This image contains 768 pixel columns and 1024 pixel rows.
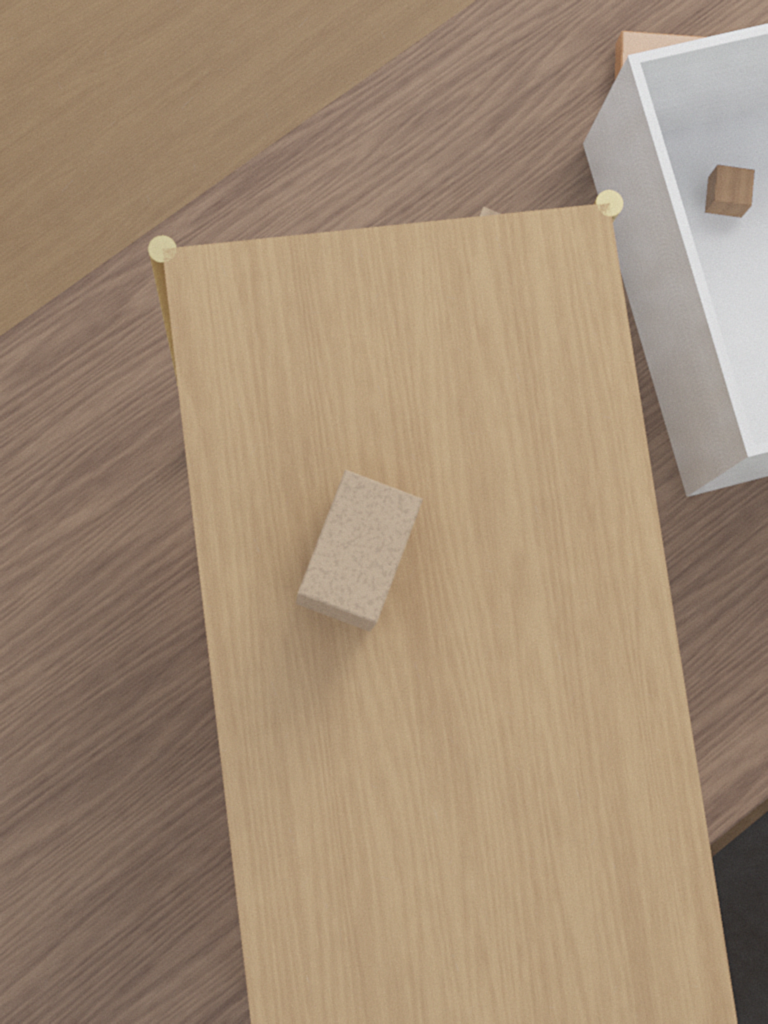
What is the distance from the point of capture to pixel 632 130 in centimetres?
123.1

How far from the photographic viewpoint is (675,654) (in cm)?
82.5

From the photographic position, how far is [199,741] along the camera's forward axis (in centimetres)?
127.0

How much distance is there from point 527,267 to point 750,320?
54.8 centimetres

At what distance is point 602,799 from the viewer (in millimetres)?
812

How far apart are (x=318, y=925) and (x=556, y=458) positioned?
0.834 feet

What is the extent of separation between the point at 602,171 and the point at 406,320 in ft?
1.789

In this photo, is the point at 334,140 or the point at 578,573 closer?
the point at 578,573

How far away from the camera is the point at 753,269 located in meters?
1.357

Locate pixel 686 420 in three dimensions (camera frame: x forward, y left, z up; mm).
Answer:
(1278, -230, 70)

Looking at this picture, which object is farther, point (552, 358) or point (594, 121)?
point (594, 121)

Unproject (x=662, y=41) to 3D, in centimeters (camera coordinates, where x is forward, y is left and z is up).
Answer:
(135.6, -22.5, 38.0)

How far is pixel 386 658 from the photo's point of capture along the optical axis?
815 millimetres

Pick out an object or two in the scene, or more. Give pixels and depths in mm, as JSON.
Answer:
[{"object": "box", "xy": [358, 551], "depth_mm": 772}]

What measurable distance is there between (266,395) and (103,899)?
0.562 meters

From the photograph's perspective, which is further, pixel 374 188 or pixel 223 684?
pixel 374 188

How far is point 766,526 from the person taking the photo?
132.8 centimetres

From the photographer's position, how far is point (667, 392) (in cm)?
130.8
